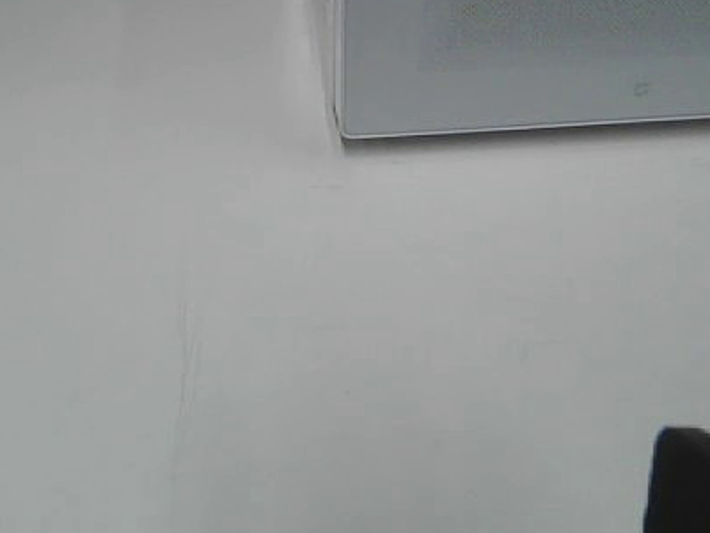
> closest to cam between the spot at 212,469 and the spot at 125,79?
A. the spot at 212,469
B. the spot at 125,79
A
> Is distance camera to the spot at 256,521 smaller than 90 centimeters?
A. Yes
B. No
A
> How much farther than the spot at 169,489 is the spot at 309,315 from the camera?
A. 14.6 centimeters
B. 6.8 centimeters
B
